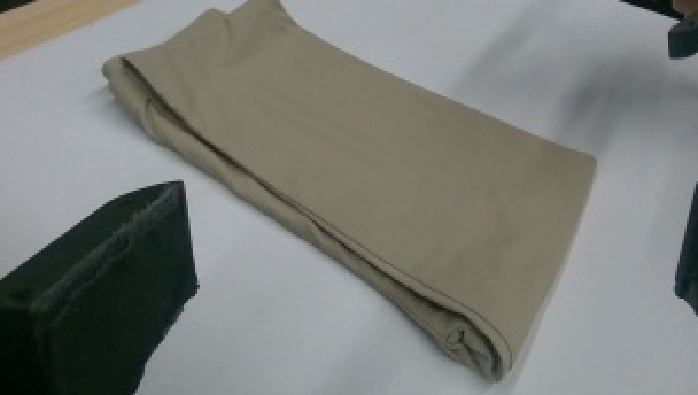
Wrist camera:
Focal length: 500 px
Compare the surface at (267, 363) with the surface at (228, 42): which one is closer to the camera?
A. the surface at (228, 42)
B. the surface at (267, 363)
B
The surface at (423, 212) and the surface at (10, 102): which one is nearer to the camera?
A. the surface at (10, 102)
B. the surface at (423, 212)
B
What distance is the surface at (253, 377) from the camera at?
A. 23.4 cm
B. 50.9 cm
A
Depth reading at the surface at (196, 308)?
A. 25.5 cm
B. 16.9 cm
A
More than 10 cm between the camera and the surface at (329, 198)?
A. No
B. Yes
B
